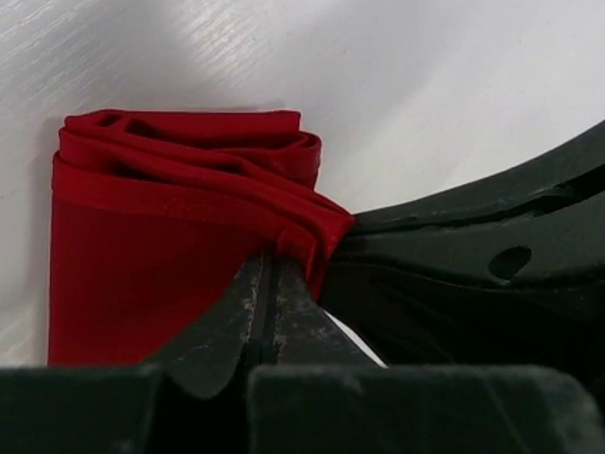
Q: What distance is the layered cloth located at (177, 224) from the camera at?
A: 14.1 cm
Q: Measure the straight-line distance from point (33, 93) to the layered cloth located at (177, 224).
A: 4.9 cm
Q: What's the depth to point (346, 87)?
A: 20.0 cm
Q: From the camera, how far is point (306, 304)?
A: 10.5 cm
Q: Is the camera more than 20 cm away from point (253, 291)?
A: no
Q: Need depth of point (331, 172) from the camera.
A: 20.8 cm
